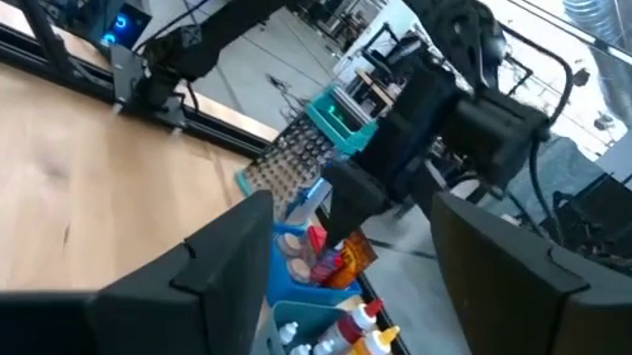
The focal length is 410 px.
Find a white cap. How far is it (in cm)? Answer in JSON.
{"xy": [288, 331], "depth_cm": 46.1}
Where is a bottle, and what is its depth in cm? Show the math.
Location: (343, 332)
Endpoints: (332, 345), (381, 300)
Apparent size = √((381 − 332)² + (345 − 300)²) = 67 px
Real size ≈ 7.9 cm
Distance from the camera = focal length × real size ÷ apparent size = 410 × 7.9 ÷ 67 = 48.3 cm
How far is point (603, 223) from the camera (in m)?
3.404
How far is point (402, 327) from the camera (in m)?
2.491
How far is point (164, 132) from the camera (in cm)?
69.8
